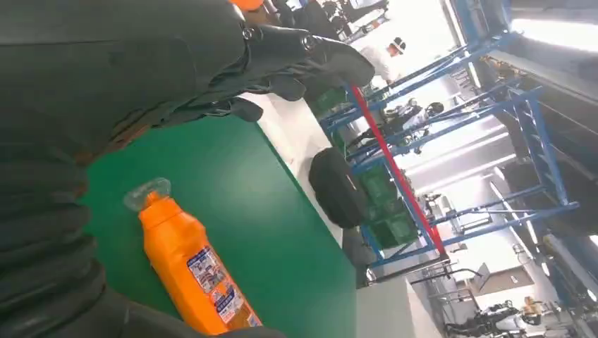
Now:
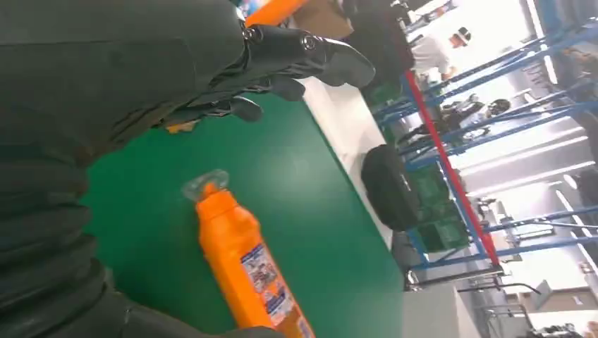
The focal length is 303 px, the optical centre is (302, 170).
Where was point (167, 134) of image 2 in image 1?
hidden
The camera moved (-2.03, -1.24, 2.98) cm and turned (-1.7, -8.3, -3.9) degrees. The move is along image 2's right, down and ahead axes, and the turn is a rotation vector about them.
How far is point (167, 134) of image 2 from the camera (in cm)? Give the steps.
In image 1: hidden, so can't triangulate
Estimated depth ≈ 39.6 cm
